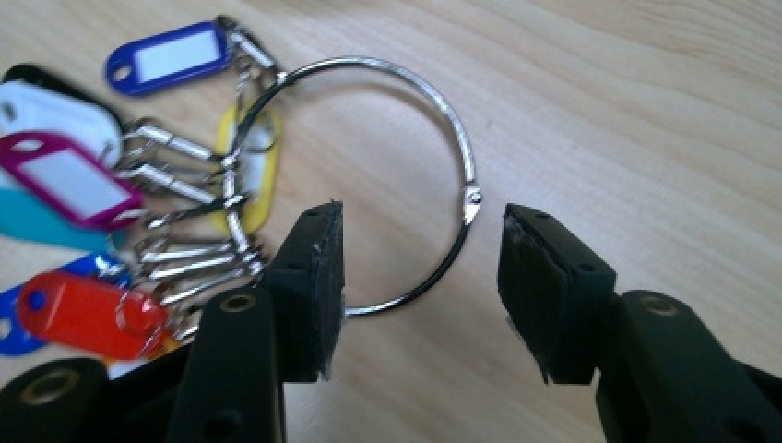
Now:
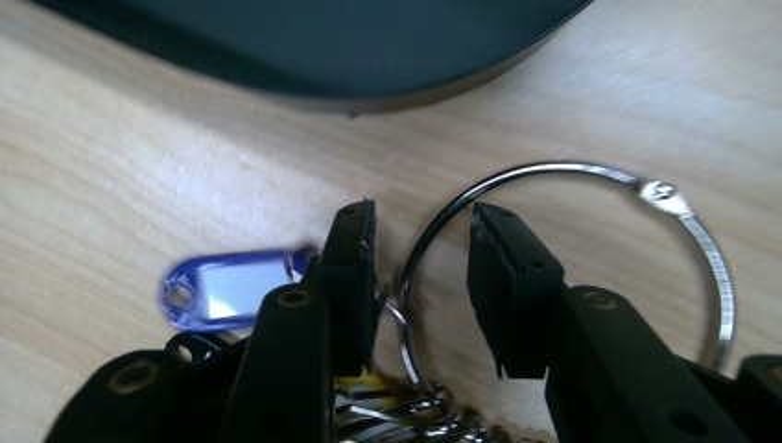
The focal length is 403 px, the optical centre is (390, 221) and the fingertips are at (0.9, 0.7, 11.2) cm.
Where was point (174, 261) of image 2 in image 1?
[116, 45]
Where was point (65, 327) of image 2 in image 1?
out of view
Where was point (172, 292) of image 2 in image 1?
[114, 70]
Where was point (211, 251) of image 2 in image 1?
[146, 35]
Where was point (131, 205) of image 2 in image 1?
out of view
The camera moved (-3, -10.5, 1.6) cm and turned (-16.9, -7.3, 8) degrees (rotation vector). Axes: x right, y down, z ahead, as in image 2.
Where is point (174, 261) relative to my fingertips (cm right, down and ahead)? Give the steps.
Match in image 1: (116, 45)
Lens distortion: small
Corrected for the turn = (116, 45) rotated by (16.9, 7.3, -8) degrees = (115, -54)
Shift in y = -54 − 261 = -315 px
Pixels from centre = -54 − 221 = -275 px
Depth = (focal length × move down − pixels from centre × move ahead) ÷ shift = (403 × (-10.5) − (-275) × 1.6) ÷ (-315) = (-4231.5 − (-440)) ÷ (-315) = -3791.5 ÷ (-315) = 12.0 cm
Right of the camera = (x − centre x) × depth ÷ focal length = (174 − 390) × 12.0 ÷ 403 = -6.4 cm
Down from the camera = (y − centre y) × depth ÷ focal length = (261 − 221) × 12.0 ÷ 403 = 1.2 cm
Offset = (right, down, depth) − fingertips = (-6.4, 1.2, 12.0) − (0.9, 0.7, 11.2) = (-7.3, 0.5, 0.8) cm
Between the fingers? no
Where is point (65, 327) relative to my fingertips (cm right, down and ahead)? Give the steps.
Match in image 1: out of view, so can't triangulate
Depth ≈ 12.7 cm
Right of the camera ≈ -10.4 cm
Down from the camera ≈ 3.4 cm
Offset = (right, down, depth) − fingertips = (-10.4, 3.4, 12.7) − (0.9, 0.7, 11.2) = (-11.3, 2.7, 1.5) cm
Between the fingers? no
